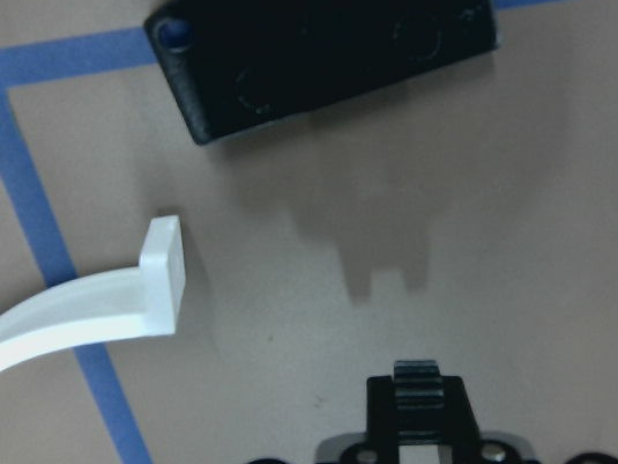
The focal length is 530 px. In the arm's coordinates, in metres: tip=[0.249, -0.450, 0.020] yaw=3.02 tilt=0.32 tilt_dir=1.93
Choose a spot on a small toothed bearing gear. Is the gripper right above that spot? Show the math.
Small toothed bearing gear: at (418, 384)
Going straight down, the gripper lands at: (392, 342)
Error right in the image ≈ -0.001 m
Error up in the image ≈ 0.015 m (measured in the arm's xy plane; from this camera angle, the point appears below the landing spot)
Image right, in the arm's axes = (cos(yaw), sin(yaw)) = (cos(3.02), sin(3.02)) = (-0.993, 0.121)
Image up, in the arm's axes = (-sin(yaw), cos(yaw)) = (-0.121, -0.993)
Move = error right × image right + error up × image up = -0.001 × (-0.993, 0.121) + 0.015 × (-0.121, -0.993) = (-0.001, -0.015) m
Target = tip + move = (0.249, -0.450) + (-0.001, -0.015) = (0.248, -0.465) m
Length of the move = √((-0.001)² + (-0.015)²) = 0.015 m
Lined up (within 0.02 m)? 0.015 < 0.02, so yes
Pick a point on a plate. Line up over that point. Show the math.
Plate: at (334, 36)
Going straight down, the gripper lands at: (392, 342)
Error right in the image ≈ -0.018 m
Error up in the image ≈ 0.106 m
Image right, in the arm's axes = (cos(yaw), sin(yaw)) = (cos(3.02), sin(3.02)) = (-0.993, 0.121)
Image up, in the arm's axes = (-sin(yaw), cos(yaw)) = (-0.121, -0.993)
Move = error right × image right + error up × image up = -0.018 × (-0.993, 0.121) + 0.106 × (-0.121, -0.993) = (0.005, -0.107) m
Target = tip + move = (0.249, -0.450) + (0.005, -0.107) = (0.254, -0.557) m
Length of the move = √(0.005² + (-0.107)²) = 0.107 m
Lined up to begin with (within 0.02 m)? 0.107 ≥ 0.02, so no
